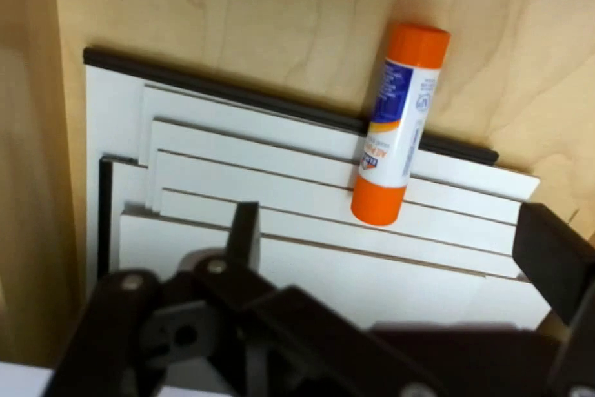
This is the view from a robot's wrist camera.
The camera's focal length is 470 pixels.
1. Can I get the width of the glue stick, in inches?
1.1 inches
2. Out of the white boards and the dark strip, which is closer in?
The dark strip
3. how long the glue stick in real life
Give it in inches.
4.4 inches
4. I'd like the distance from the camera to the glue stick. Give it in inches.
9.5 inches
